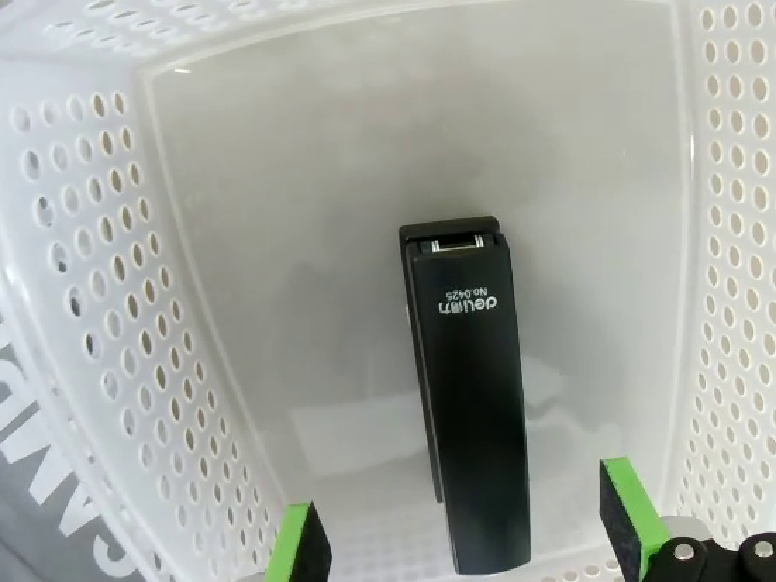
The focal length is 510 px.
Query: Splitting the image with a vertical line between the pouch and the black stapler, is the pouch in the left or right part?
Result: left
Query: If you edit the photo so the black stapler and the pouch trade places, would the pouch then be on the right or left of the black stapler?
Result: right
